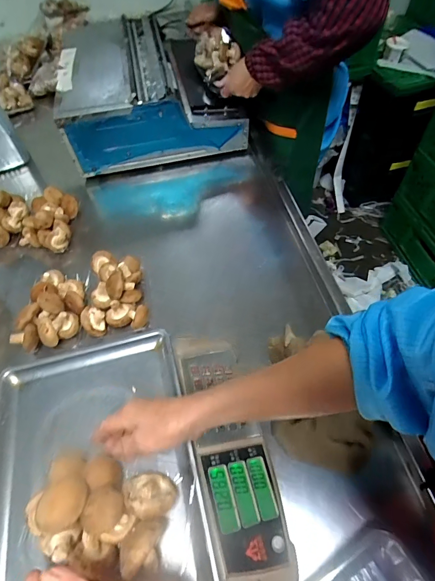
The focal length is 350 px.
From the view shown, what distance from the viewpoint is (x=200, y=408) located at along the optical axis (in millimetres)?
356

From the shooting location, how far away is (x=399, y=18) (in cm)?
139.6

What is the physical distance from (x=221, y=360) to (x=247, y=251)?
30.3 cm

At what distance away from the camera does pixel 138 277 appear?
665mm

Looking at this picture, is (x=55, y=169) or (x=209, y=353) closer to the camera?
(x=209, y=353)

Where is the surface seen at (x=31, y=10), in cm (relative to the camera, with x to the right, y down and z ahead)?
(-68.8, -103.6, 128.2)

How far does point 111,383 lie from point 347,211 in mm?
1619

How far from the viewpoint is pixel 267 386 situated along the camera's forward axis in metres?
0.359

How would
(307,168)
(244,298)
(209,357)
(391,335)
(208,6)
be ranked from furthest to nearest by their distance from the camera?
(307,168)
(208,6)
(244,298)
(209,357)
(391,335)

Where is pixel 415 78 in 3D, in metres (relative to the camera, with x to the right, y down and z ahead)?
(0.753, -0.809, 1.318)

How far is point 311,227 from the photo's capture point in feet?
5.602

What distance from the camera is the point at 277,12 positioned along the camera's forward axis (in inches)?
26.67

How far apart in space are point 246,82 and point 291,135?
0.196 metres

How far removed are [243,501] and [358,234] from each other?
148.2cm

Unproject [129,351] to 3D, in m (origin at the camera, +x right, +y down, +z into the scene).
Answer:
(-0.127, 0.088, 0.498)

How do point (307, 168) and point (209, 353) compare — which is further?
point (307, 168)

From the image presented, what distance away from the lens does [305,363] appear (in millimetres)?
367

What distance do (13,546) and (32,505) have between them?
0.059 m

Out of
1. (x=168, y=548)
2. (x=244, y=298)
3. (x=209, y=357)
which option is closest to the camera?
(x=168, y=548)

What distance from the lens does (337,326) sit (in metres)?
0.375

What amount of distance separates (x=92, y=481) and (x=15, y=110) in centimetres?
109.6

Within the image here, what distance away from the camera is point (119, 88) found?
772 millimetres

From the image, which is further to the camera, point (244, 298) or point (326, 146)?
point (326, 146)
